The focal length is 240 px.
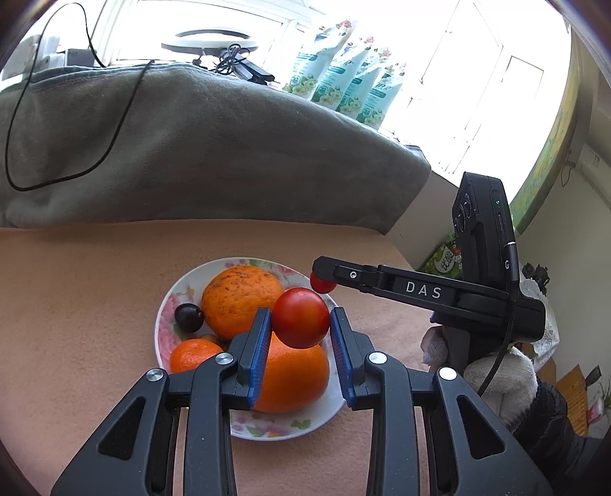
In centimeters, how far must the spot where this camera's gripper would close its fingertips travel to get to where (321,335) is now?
2.1

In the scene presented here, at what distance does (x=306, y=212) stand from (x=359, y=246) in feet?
0.38

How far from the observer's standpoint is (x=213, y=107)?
0.612 ft

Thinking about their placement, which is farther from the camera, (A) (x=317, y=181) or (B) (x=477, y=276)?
(A) (x=317, y=181)

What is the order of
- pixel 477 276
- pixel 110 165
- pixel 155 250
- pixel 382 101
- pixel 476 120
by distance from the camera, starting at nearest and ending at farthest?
pixel 477 276 < pixel 110 165 < pixel 155 250 < pixel 382 101 < pixel 476 120

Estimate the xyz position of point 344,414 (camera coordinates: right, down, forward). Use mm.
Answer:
(40, 150, 178)

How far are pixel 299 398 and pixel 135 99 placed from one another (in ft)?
0.96

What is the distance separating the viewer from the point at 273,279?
0.20 m

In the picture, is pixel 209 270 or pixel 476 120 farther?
pixel 476 120

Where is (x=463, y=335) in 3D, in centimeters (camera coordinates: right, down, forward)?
(10.5, 5.3, 11.9)

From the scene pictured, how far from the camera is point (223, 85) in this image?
0.18 m

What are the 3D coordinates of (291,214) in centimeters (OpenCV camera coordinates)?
(-1.4, -5.9, 35.6)

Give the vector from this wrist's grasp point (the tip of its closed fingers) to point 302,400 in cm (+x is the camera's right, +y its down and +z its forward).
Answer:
(0.1, 6.7, 0.9)

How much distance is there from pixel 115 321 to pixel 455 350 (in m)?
0.28

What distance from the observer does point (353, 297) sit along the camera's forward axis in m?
0.31

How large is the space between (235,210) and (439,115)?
1.68 meters

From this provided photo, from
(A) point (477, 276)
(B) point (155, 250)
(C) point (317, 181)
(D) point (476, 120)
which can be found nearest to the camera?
(A) point (477, 276)

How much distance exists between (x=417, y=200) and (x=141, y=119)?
533mm

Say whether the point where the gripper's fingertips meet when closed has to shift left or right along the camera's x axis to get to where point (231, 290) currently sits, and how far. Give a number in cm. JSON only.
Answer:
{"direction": "left", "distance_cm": 5.2}

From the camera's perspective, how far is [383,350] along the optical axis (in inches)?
10.07

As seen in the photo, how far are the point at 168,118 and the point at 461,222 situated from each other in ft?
0.91

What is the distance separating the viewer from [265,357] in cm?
9.5

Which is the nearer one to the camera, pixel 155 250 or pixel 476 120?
pixel 155 250

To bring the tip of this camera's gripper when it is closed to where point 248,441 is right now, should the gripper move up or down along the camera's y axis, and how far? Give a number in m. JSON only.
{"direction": "down", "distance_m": 0.111}

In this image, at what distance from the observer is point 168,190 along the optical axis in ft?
0.73

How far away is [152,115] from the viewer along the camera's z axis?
16.6 cm

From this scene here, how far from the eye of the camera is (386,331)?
281 millimetres
